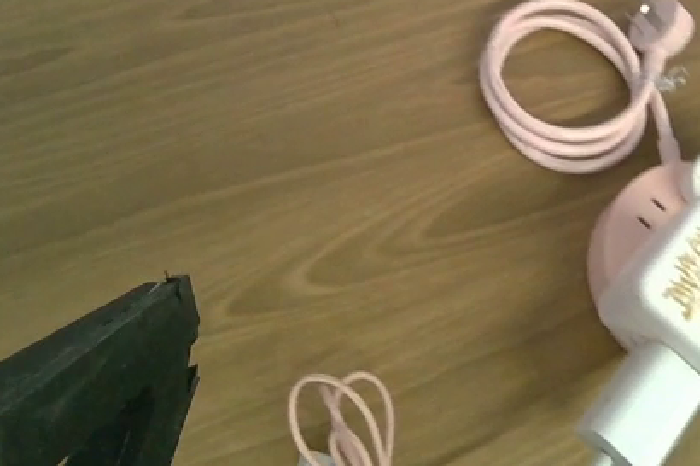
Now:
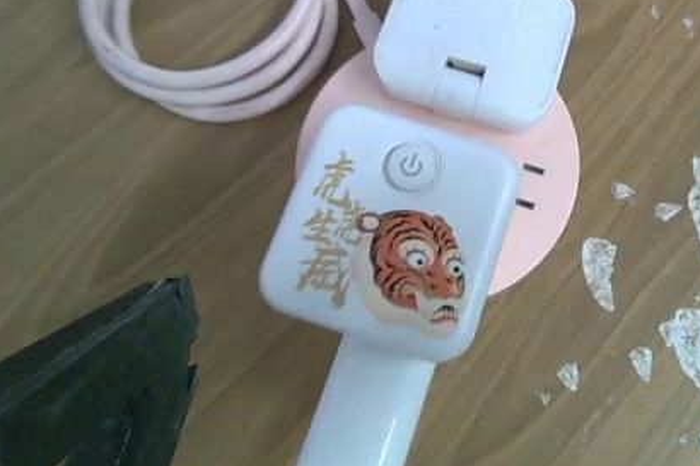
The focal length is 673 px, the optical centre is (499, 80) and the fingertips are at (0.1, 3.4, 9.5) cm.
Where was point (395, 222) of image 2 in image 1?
out of view
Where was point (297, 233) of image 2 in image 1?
[671, 261]
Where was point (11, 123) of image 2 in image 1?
[401, 101]
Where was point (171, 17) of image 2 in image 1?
[526, 78]
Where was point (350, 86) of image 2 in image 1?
[662, 183]
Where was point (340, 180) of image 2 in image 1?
out of view
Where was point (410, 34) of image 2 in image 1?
out of view
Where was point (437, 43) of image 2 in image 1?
out of view
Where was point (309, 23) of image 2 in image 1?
[627, 127]
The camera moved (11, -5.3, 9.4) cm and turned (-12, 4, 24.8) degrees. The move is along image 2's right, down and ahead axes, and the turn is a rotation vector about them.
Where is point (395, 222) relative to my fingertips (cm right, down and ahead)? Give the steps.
Match in image 1: out of view, so can't triangulate
Estimated depth ≈ 17.1 cm
Right of the camera = (x − centre x) × depth / focal length = (395 − 499) × 17.1 / 673 = -2.6 cm
Down from the camera = (y − centre y) × depth / focal length = (222 − 80) × 17.1 / 673 = 3.6 cm
From the fingertips = (right, down, depth) − fingertips = (-2.6, 3.6, 17.1) − (0.1, 3.4, 9.5) = (-2.7, 0.2, 7.6) cm
Between the fingers? no
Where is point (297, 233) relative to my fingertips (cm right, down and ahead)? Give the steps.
Match in image 1: (671, 261)
Lens distortion: small
Corrected for the turn = (671, 261) rotated by (12, -4, -24.8) degrees = (648, 44)
Shift in x = 648 − 297 = 351 px
Pixels from centre = 648 − 499 = 149 px
Depth = (focal length × move right − pixels from centre × move ahead) / shift = (673 × 11 − 149 × 9.4) / 351 = (7403 − 1400.6) / 351 = 6002.4 / 351 = 17.1 cm
Right of the camera = (x − centre x) × depth / focal length = (297 − 499) × 17.1 / 673 = -5.1 cm
Down from the camera = (y − centre y) × depth / focal length = (233 − 80) × 17.1 / 673 = 3.9 cm
From the fingertips = (right, down, depth) − fingertips = (-5.1, 3.9, 17.1) − (0.1, 3.4, 9.5) = (-5.2, 0.5, 7.6) cm
Between the fingers? no
